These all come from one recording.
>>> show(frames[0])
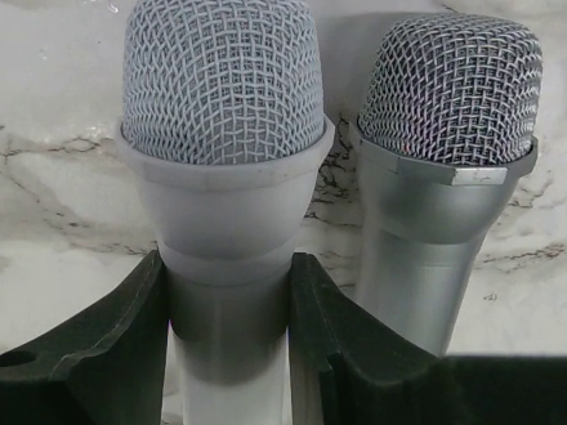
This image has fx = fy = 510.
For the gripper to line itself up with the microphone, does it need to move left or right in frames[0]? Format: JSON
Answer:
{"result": "right"}
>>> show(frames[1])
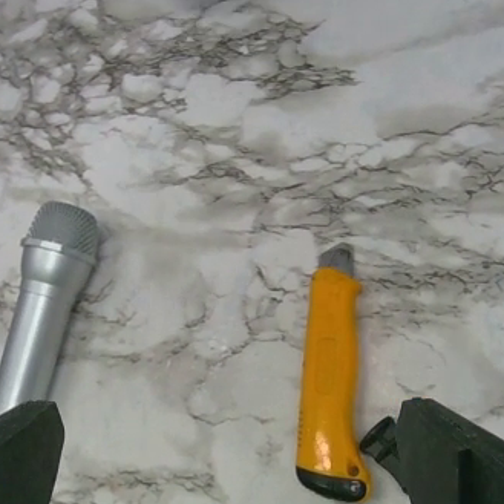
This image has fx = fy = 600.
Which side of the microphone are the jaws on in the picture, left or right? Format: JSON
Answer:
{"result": "right"}
